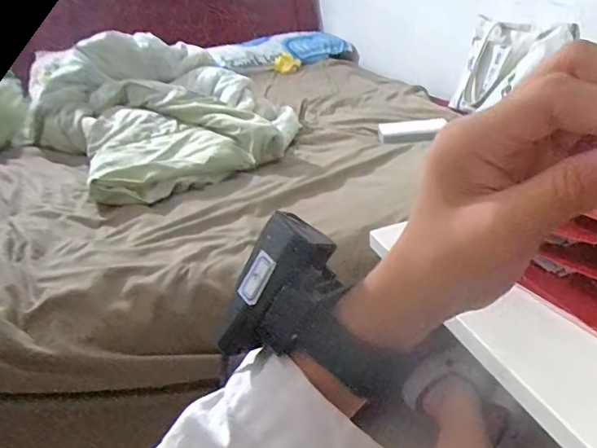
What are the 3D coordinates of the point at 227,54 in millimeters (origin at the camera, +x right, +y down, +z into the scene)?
(-270, -647, 1876)

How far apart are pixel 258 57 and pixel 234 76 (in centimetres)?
63.9

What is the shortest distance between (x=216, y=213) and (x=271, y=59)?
1229 mm

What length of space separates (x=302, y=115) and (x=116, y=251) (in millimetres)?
764

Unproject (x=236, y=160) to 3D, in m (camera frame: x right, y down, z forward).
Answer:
(-0.139, -0.142, 1.104)

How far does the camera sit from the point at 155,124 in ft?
3.666

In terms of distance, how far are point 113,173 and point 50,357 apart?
1.508 feet

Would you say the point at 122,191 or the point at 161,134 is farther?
the point at 161,134

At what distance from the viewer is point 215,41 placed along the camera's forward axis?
204.5cm

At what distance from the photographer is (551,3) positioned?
1.189m

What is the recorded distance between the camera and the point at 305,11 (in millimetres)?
2322

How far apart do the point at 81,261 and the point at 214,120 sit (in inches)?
20.06

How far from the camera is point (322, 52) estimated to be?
2.028 meters

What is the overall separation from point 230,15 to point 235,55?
362 mm

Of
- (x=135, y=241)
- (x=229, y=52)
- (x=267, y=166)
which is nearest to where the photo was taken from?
(x=135, y=241)

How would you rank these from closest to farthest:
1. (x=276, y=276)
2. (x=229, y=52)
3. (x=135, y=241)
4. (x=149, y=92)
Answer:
(x=276, y=276) < (x=135, y=241) < (x=149, y=92) < (x=229, y=52)

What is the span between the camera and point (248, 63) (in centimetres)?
192.9

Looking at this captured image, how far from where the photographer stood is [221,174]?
3.554 ft

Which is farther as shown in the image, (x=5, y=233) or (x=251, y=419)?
(x=5, y=233)

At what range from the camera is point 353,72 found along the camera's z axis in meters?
1.856

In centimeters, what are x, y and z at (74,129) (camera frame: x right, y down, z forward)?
(-55.3, -23.4, 121.7)

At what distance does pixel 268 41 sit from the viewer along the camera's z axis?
1.983 metres

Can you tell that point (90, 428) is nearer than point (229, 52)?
Yes
